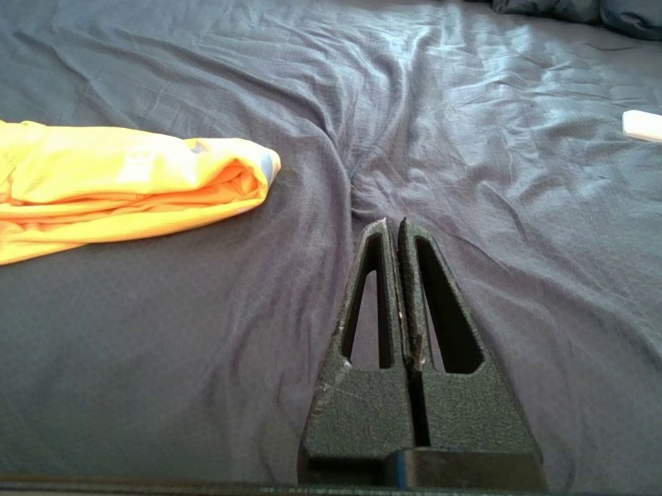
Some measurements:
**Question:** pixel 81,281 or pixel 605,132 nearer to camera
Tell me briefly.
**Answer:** Out of pixel 81,281 and pixel 605,132, closest to the camera is pixel 81,281.

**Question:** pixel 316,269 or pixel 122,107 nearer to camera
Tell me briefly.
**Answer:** Out of pixel 316,269 and pixel 122,107, closest to the camera is pixel 316,269.

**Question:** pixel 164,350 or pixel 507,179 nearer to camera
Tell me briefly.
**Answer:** Out of pixel 164,350 and pixel 507,179, closest to the camera is pixel 164,350.

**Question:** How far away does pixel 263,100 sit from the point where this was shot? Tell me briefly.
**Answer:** In this image, the depth of pixel 263,100 is roughly 51.5 cm.

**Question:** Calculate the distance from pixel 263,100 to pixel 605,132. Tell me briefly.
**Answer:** The distance of pixel 263,100 from pixel 605,132 is about 40.5 cm.

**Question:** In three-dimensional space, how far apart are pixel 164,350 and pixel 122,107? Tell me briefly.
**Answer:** A string stretched from pixel 164,350 to pixel 122,107 would measure 31.9 cm.

